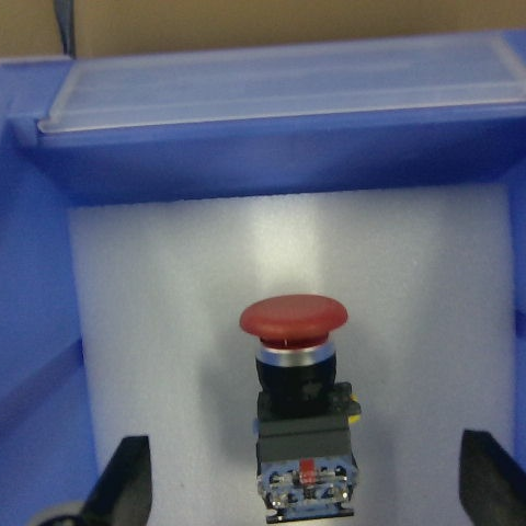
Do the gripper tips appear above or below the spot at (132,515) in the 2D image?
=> Above
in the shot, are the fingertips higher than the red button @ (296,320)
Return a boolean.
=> False
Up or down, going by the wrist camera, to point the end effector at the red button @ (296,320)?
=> Up
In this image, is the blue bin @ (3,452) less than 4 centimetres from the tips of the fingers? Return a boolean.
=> False
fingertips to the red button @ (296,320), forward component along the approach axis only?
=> 2.4 centimetres
